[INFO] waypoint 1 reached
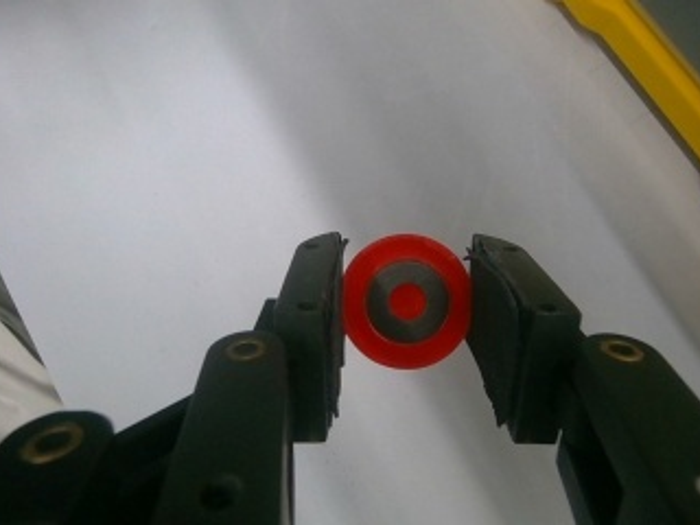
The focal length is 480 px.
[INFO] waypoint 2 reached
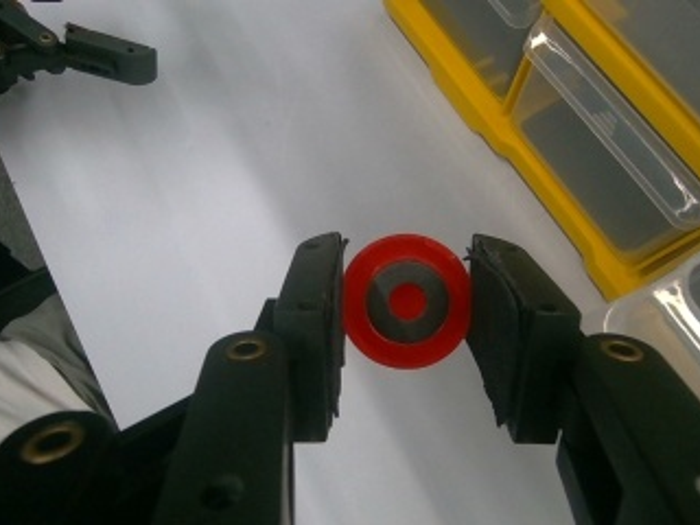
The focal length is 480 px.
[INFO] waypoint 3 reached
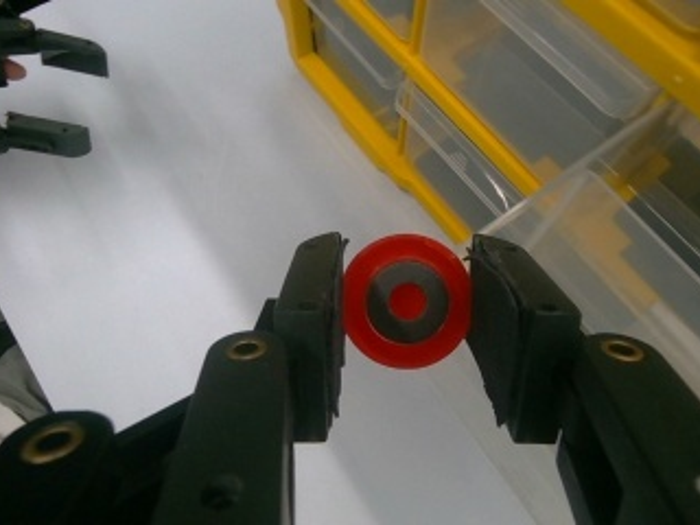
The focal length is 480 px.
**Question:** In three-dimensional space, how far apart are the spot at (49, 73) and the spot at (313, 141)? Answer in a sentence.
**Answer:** They're about 0.238m apart.

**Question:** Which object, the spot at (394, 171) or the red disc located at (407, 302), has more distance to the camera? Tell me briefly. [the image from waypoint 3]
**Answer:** The spot at (394, 171), by depth.

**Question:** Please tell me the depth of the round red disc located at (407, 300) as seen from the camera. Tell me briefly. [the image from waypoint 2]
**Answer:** Close to 0.102m.

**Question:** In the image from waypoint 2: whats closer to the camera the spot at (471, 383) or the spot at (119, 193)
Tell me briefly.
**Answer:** Going with the spot at (471, 383).

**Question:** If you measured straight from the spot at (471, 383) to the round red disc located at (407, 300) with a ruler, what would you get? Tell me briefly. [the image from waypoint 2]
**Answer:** 0.187m

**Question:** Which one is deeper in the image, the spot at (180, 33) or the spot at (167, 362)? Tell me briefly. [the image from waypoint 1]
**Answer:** The spot at (180, 33), I'd say.

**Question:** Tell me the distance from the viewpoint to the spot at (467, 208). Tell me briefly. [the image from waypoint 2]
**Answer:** Somewhere near 0.302m.

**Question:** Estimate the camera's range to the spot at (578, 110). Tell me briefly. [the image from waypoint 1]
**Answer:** Depth: 0.213m.

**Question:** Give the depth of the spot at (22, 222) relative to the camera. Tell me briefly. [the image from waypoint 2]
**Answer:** Close to 1.048m.

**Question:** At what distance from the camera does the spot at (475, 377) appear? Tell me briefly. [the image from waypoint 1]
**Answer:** 0.192m, roughly.

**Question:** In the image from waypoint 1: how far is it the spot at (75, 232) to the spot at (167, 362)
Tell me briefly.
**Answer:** Somewhere around 0.072m.

